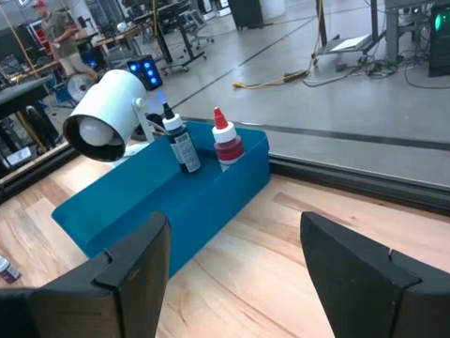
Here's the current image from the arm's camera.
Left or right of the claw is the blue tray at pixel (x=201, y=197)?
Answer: left
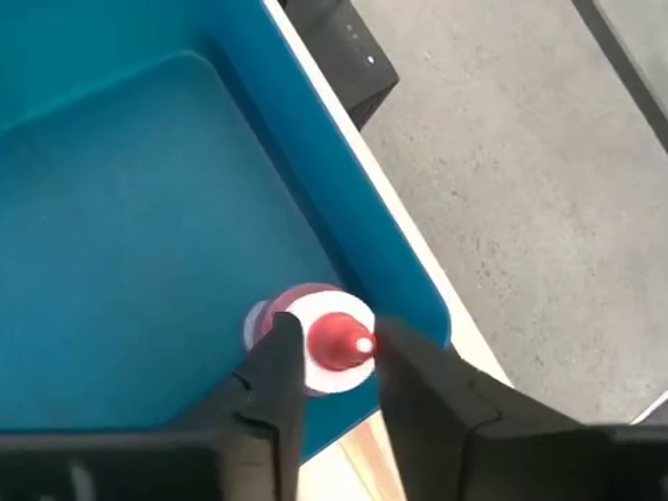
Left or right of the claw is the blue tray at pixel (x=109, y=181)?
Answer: left
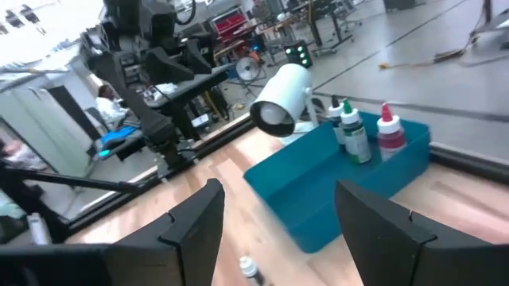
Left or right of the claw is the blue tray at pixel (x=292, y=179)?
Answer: right
